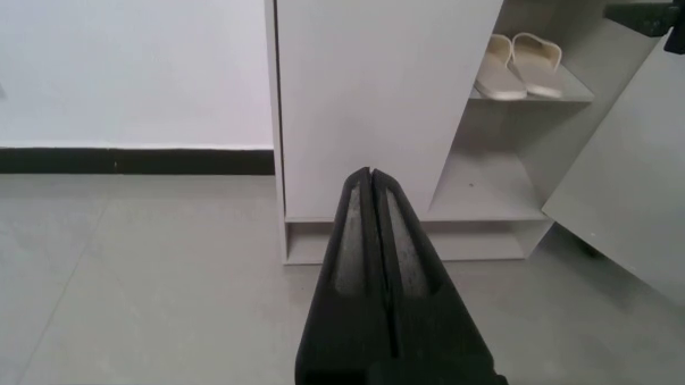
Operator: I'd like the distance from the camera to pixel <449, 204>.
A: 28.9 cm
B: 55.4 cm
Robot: B: 55.4 cm
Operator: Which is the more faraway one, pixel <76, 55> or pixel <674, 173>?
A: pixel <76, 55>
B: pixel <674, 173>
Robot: A: pixel <76, 55>
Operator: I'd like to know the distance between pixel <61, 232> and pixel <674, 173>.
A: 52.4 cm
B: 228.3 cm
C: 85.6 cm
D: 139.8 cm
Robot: C: 85.6 cm
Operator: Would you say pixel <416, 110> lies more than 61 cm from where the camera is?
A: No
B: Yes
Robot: A: No
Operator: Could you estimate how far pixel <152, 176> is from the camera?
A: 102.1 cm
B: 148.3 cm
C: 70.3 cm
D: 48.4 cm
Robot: C: 70.3 cm
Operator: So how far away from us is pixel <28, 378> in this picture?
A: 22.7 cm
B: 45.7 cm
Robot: B: 45.7 cm
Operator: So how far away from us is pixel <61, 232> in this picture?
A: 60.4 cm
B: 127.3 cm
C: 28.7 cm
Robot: A: 60.4 cm
